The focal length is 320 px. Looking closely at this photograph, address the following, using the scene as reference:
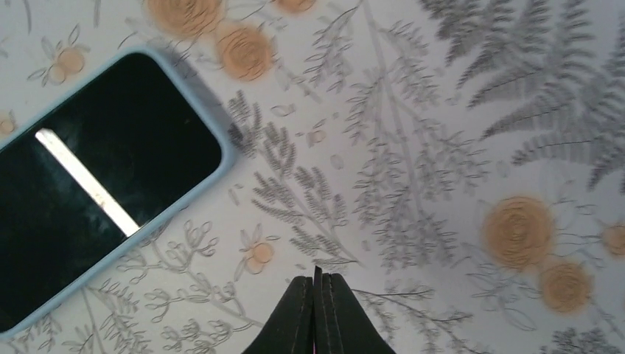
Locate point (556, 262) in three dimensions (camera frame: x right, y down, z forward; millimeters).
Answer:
(134, 46, 172)

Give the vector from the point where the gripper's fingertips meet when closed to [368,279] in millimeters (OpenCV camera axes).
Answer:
(27, 20, 74)

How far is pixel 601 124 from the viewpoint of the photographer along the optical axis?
170mm

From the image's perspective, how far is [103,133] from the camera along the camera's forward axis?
0.492ft

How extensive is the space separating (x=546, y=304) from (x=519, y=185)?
0.069 meters

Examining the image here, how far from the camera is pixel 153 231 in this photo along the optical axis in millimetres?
165

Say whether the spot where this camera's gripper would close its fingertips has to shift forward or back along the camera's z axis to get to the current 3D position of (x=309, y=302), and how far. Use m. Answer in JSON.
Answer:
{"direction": "back", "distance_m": 0.020}

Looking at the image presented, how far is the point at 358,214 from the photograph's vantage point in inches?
6.60

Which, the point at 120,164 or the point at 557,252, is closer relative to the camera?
the point at 120,164

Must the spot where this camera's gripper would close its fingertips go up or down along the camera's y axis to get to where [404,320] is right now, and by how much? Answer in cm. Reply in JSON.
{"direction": "down", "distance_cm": 4.2}

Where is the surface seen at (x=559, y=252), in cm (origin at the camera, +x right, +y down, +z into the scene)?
(13.5, 4.0, 17.2)

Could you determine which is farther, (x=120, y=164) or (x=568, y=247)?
(x=568, y=247)

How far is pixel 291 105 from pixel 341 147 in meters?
0.034

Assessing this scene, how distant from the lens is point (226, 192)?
0.165 meters

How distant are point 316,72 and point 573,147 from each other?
145 millimetres

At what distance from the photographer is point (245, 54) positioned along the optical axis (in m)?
0.162

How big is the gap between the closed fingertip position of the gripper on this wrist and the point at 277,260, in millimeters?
76

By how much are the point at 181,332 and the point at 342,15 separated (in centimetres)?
18.7

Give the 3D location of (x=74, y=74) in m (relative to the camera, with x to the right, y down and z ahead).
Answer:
(-0.122, -0.054, 0.160)

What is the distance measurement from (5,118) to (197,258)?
120 mm

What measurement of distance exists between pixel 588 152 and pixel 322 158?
0.145 m

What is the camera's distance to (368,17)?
0.164 meters

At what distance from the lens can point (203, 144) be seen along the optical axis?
6.00 inches

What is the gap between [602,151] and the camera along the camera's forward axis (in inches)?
6.72
